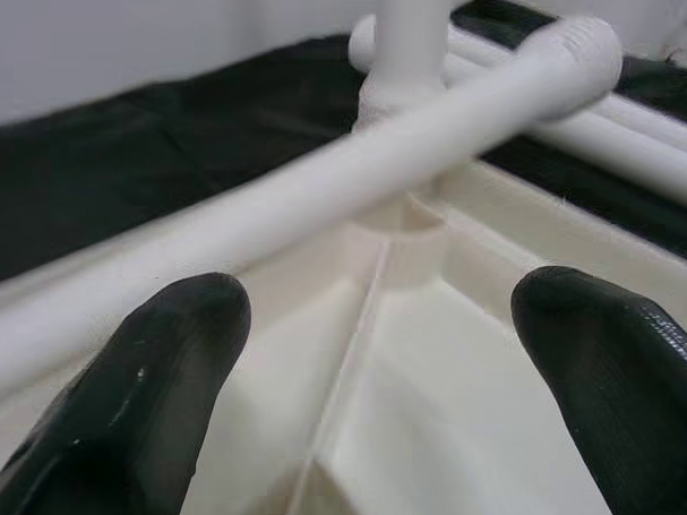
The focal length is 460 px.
How far away does the surface at (x=397, y=506) sit from the point where this was shot? Use mm. Just the number. 131
How far away does the surface at (x=197, y=315) sit from the point where this was shot? Use mm. Just the number. 75
How far away does the surface at (x=447, y=425) sit from the point where this was shot? Use mm. Just the number. 153
How far away does the surface at (x=403, y=507) sit from the point where this was shot? Use mm. Just the number. 131
How far away does the surface at (x=49, y=431) sit from the point where this was shot? Use mm. Just the number. 56
How far away does the surface at (x=80, y=249) sit from the point where this was shot? Use mm. Just the number. 210
